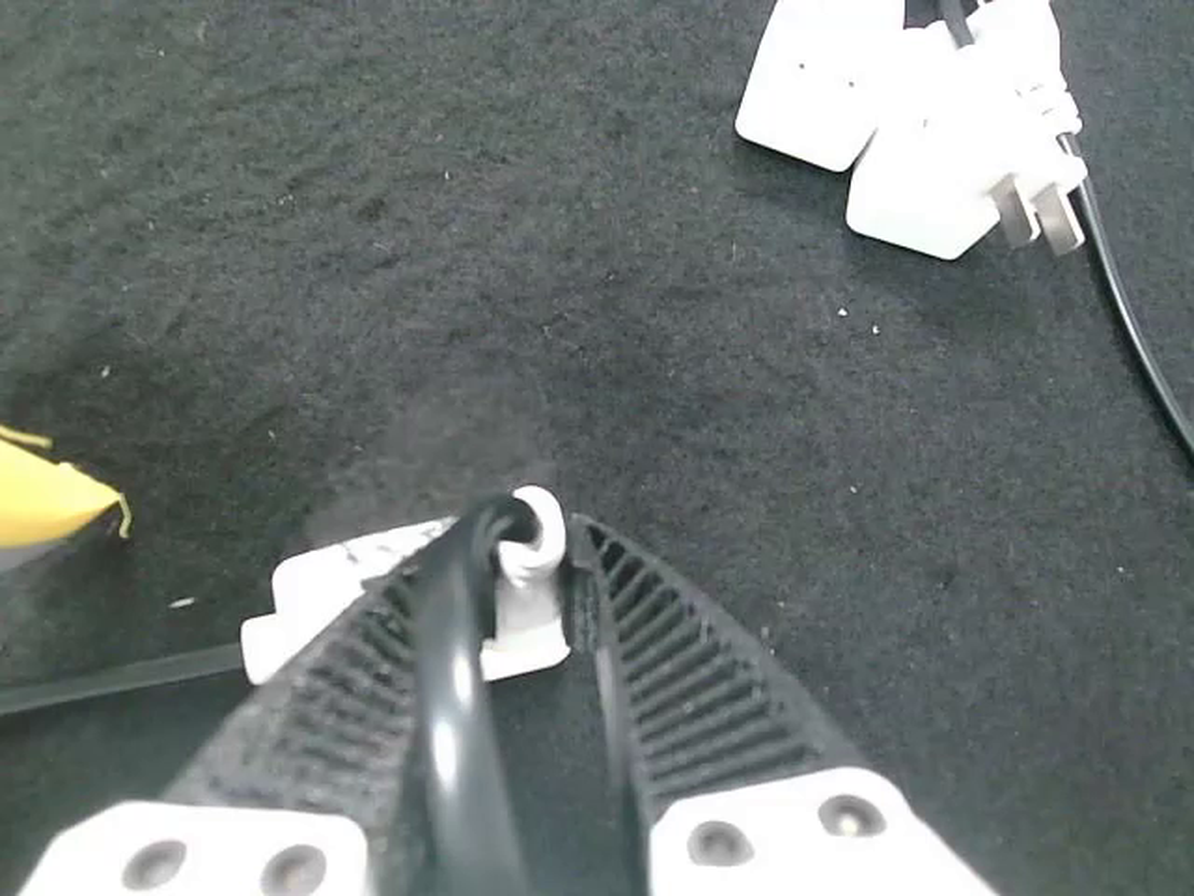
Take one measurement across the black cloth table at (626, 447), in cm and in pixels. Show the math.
Actual size ≈ 24.2 cm
Endpoints: (55, 447), (1174, 447)
Size in the image = 1174 - 55 = 1119 px
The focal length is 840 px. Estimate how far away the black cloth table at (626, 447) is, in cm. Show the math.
Depth = focal length × actual size / size in the image = 840 × 24.2 / 1119 = 18.2 cm
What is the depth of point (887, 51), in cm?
19.5
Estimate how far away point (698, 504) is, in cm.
18.0
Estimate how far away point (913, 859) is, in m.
0.073
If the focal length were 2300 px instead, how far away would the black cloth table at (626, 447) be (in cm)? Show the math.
Depth = focal length × actual size / size in the image = 2300 × 24.2 / 1119 = 49.7 cm
